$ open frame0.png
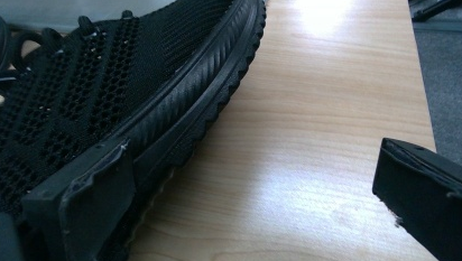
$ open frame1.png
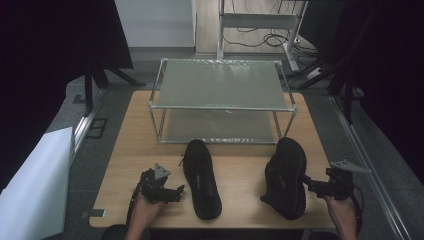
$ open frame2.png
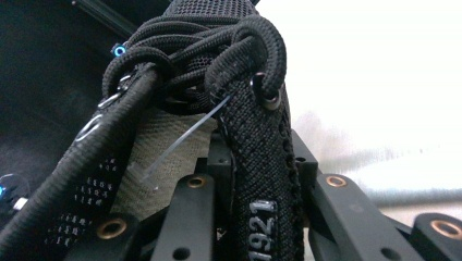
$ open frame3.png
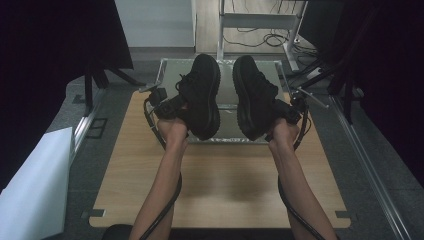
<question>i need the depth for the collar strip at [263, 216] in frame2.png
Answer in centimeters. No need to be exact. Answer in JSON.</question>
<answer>{"estimate_cm": 7}</answer>
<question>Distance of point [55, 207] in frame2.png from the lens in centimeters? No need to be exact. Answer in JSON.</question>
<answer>{"estimate_cm": 6}</answer>
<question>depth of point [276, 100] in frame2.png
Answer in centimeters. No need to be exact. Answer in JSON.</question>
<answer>{"estimate_cm": 7}</answer>
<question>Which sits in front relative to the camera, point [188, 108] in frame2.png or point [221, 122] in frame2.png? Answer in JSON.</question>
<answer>{"estimate": "point [221, 122] in frame2.png"}</answer>
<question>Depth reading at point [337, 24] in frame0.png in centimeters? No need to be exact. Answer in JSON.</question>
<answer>{"estimate_cm": 26}</answer>
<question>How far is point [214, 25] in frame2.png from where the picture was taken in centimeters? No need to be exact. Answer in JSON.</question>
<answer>{"estimate_cm": 10}</answer>
